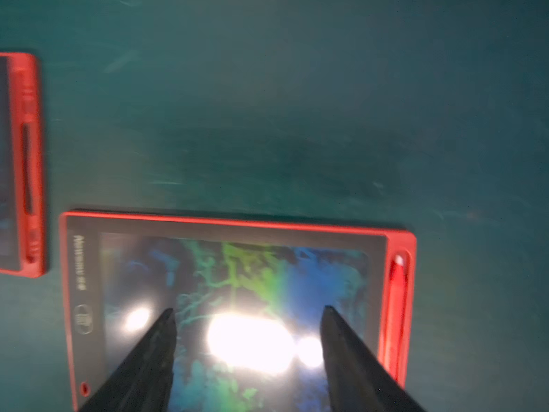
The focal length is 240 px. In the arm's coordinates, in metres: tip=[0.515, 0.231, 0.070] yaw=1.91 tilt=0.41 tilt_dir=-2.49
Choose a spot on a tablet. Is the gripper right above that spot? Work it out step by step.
Tablet: at (81, 278)
Spot straight below the gripper: (256, 269)
Offset right in the picture ≈ -0.125 m
Offset up in the picture ≈ -0.013 m
Picture right, in the arm's axes = (cos(yaw), sin(yaw)) = (cos(1.91), sin(1.91)) = (-0.333, 0.943)
Picture up, in the arm's axes = (-sin(yaw), cos(yaw)) = (-0.943, -0.333)
Move = offset right × picture right + offset up × picture up = -0.125 × (-0.333, 0.943) + (-0.013) × (-0.943, -0.333) = (0.054, -0.114) m
Goal = tip + move = (0.515, 0.231) + (0.054, -0.114) = (0.569, 0.117) m
Length of the move = √(0.054² + (-0.114)²) = 0.126 m
Lined up (within 0.02 m)? 0.126 ≥ 0.02, so no
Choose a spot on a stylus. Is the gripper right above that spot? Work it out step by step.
Stylus: at (397, 313)
Spot straight below the gripper: (256, 269)
Offset right in the picture ≈ 0.084 m
Offset up in the picture ≈ -0.019 m
Picture right, in the arm's axes = (cos(yaw), sin(yaw)) = (cos(1.91), sin(1.91)) = (-0.333, 0.943)
Picture up, in the arm's axes = (-sin(yaw), cos(yaw)) = (-0.943, -0.333)
Move = offset right × picture right + offset up × picture up = 0.084 × (-0.333, 0.943) + (-0.019) × (-0.943, -0.333) = (-0.010, 0.086) m
Goal = tip + move = (0.515, 0.231) + (-0.010, 0.086) = (0.505, 0.317) m
Length of the move = √((-0.010)² + 0.086²) = 0.087 m
Lined up (within 0.02 m)? 0.087 ≥ 0.02, so no
